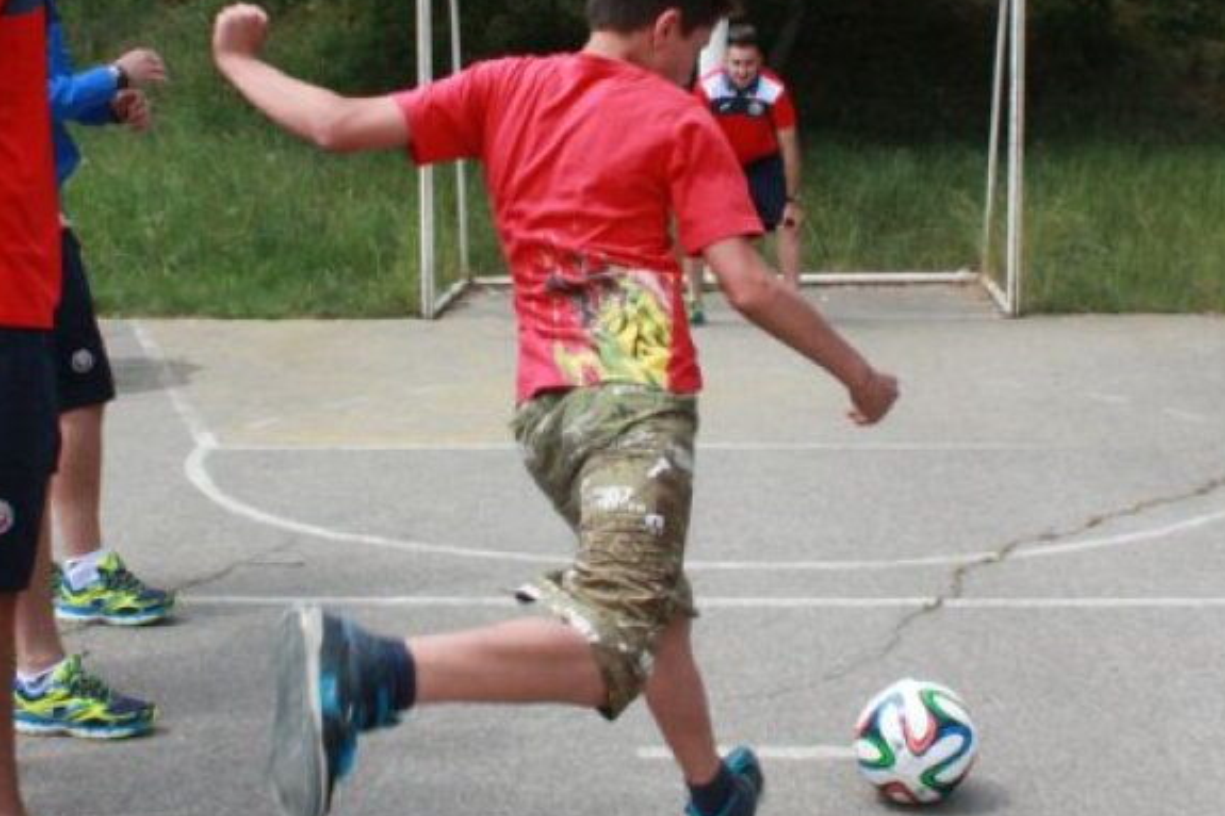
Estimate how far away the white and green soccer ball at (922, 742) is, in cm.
473.0
